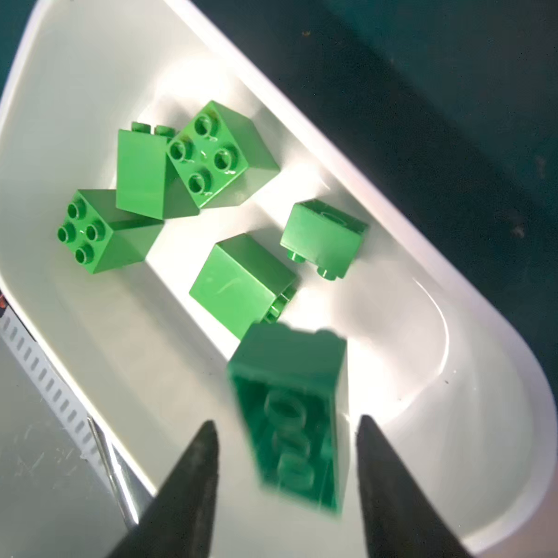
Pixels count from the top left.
**Question:** With a tolerance of 0.33 inches, is the gripper pointed at the green brick seen at (242,287)?
[1] No
[2] Yes
**Answer:** [1] No

**Question:** How far left/right must the TCP travel to sit in line with the long green lego seen at (221,157)?
[1] left by 0.9 inches
[2] right by 0.9 inches
**Answer:** [1] left by 0.9 inches

**Question:** gripper pushed 6 inches where it points... still short of the long green lego seen at (221,157)?
[1] No
[2] Yes
**Answer:** [1] No

**Question:** How far is it, along the gripper's heading, from the fingertips to the green brick seen at (242,287)?
[1] 2.5 inches
[2] 5.2 inches
**Answer:** [1] 2.5 inches

**Question:** In the camera's picture, would you move the gripper up or down to point at the long green lego seen at (221,157)?
[1] down
[2] up
**Answer:** [2] up

